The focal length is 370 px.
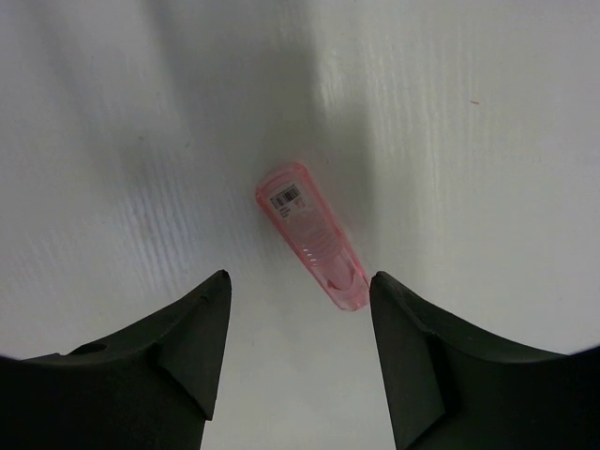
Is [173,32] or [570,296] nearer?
[173,32]

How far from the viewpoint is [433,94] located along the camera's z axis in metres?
0.166

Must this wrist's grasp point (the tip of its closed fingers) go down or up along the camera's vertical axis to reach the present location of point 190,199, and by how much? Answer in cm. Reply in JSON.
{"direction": "up", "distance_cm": 3.6}

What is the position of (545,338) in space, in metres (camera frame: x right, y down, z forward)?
(0.147, 0.067, 0.225)

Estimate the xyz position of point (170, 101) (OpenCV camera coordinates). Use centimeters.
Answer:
(-5.9, -5.5, 15.8)

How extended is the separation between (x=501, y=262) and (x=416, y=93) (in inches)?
4.13

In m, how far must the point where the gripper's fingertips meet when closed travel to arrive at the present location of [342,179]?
0.057

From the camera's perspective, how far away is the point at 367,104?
16.5 centimetres

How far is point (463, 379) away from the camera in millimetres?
65

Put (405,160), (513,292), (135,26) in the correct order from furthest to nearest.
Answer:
1. (513,292)
2. (405,160)
3. (135,26)

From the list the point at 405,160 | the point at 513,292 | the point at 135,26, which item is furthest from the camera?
the point at 513,292

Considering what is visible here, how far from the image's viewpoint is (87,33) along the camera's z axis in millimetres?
146

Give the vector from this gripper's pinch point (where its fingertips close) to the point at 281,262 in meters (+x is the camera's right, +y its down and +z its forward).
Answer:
(-0.010, -0.005, 0.042)

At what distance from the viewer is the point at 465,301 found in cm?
20.9

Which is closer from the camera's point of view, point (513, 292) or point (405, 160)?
point (405, 160)

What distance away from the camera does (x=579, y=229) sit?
198 millimetres

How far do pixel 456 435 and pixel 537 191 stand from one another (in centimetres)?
16.0

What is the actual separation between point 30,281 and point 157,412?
15.4 centimetres

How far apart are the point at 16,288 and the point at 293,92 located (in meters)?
0.169

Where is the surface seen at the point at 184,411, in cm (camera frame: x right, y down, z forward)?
(-3.1, 4.6, 9.2)

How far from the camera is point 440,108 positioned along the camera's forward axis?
169 millimetres

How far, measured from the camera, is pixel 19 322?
0.628 feet

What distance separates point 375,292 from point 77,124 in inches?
5.71

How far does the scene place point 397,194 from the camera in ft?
0.598

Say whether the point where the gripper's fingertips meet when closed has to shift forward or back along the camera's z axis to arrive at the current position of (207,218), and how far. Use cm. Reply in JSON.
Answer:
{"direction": "forward", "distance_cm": 3.0}

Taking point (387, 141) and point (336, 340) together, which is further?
point (336, 340)
